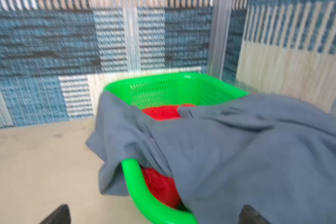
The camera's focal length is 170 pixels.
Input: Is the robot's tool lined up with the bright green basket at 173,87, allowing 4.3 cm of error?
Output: no
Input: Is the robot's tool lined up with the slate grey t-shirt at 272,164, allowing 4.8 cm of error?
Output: no
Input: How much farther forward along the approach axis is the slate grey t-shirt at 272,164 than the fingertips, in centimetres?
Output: 5.1 cm
